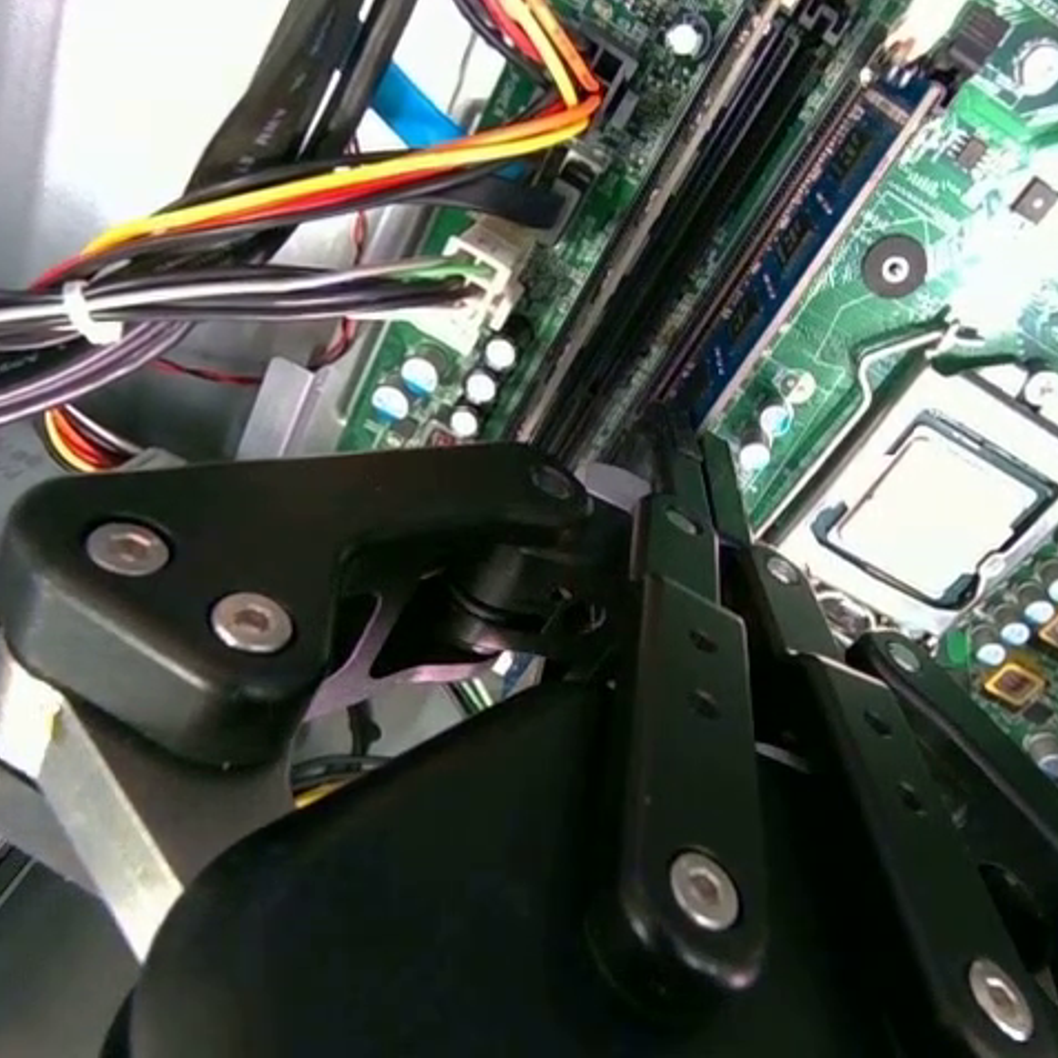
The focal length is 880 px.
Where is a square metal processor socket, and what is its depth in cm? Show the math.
Pixel: (950, 482)
Edge pixels: (850, 596), (1018, 401)
Size in the image = √((1018 − 850)² + (596 − 401)²) = 257 px
Actual size ≈ 5.5 cm
Depth = focal length × actual size ÷ size in the image = 880 × 5.5 ÷ 257 = 18.8 cm
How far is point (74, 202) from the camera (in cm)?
19.7
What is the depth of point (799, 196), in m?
0.16
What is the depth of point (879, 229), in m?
0.16
